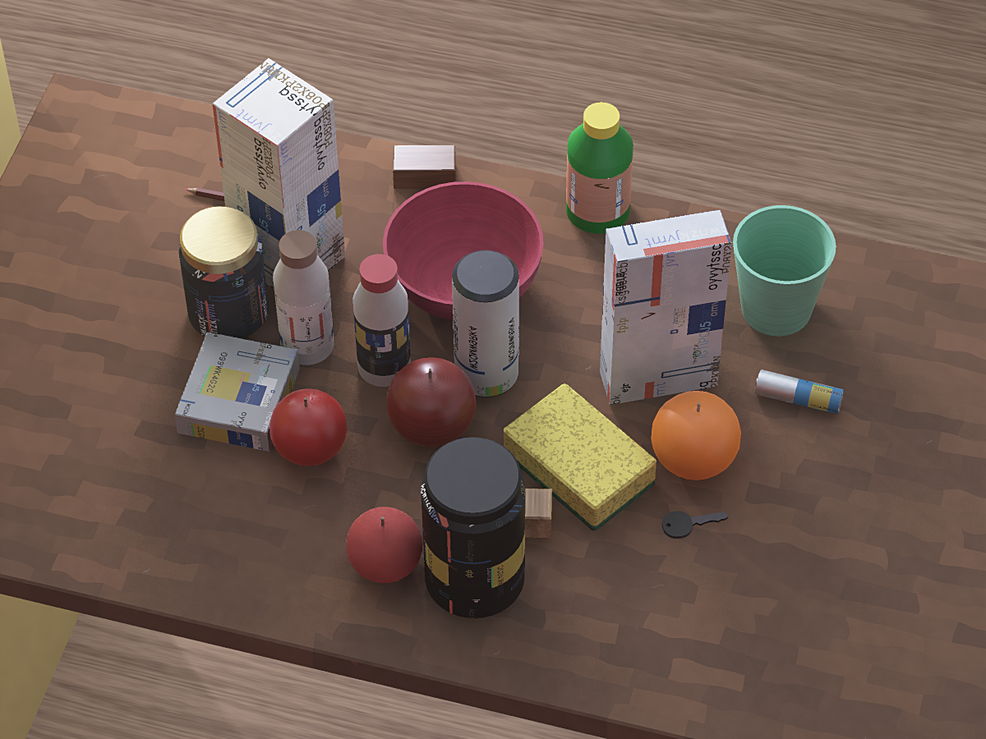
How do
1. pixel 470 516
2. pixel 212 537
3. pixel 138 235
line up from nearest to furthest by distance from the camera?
1. pixel 470 516
2. pixel 212 537
3. pixel 138 235

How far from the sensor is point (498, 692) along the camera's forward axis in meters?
2.078

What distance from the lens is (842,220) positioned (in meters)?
3.434

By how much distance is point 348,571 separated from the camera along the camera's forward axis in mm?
2145

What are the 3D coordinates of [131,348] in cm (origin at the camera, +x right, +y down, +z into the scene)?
(-30.3, -1.8, 228.0)

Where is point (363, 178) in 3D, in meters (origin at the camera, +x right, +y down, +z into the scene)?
(-0.114, -0.168, 2.394)

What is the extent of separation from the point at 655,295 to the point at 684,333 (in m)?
0.063

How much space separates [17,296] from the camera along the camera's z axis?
91.13 inches

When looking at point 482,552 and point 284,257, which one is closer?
point 482,552

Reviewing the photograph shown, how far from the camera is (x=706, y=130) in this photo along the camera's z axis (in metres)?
3.528

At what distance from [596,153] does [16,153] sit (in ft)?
1.726

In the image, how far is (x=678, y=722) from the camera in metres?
2.061

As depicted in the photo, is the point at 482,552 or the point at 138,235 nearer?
the point at 482,552

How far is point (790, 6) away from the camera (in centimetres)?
366.4

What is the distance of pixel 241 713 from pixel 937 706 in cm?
113.0

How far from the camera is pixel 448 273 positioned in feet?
7.619

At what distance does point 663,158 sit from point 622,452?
1.374 metres
